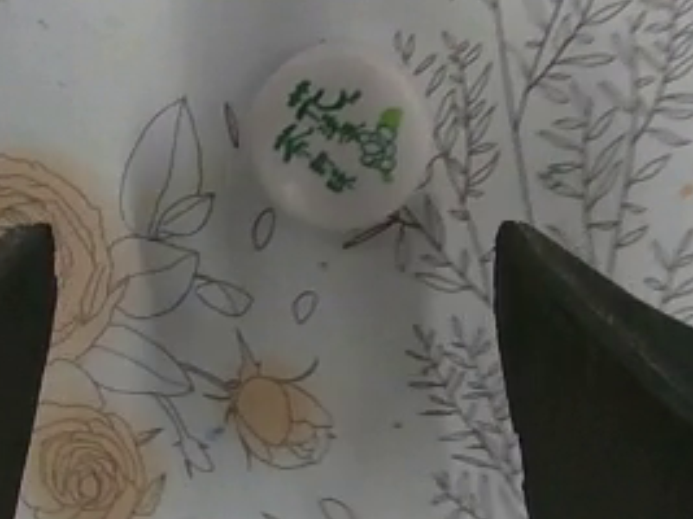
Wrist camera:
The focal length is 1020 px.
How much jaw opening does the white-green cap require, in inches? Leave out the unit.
1.2
